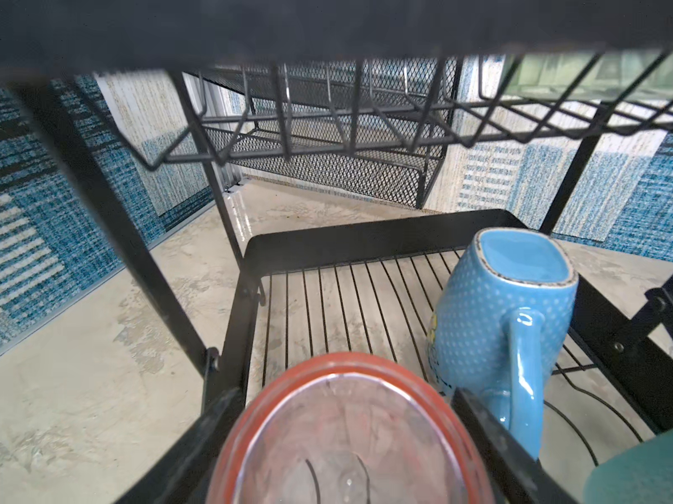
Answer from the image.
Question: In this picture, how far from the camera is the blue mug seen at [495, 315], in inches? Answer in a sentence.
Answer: It's roughly 6.2 in from the lens.

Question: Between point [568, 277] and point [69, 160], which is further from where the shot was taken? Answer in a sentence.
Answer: Point [568, 277] is the more distant one.

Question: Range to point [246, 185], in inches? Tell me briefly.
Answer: 21.9 in or so.

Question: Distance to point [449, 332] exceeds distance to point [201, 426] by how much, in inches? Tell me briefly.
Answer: Looks like 4.3 in.

